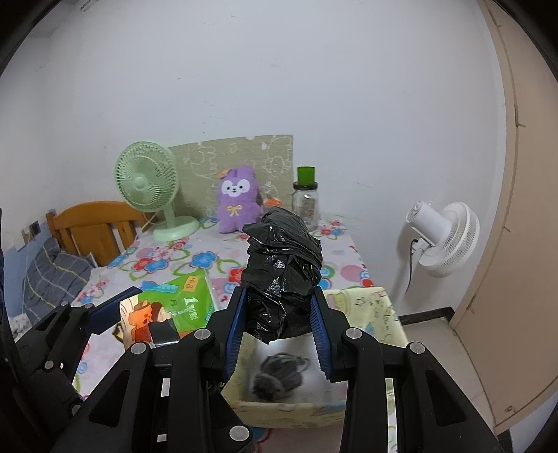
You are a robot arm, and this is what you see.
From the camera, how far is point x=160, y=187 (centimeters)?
51.6 centimeters
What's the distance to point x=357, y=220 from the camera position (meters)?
0.760 meters
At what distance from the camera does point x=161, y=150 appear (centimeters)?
47.3 centimeters
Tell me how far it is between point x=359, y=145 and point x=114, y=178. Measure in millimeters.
787 millimeters
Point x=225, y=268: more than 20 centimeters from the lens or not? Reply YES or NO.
YES
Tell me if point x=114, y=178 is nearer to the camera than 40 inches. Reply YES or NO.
YES
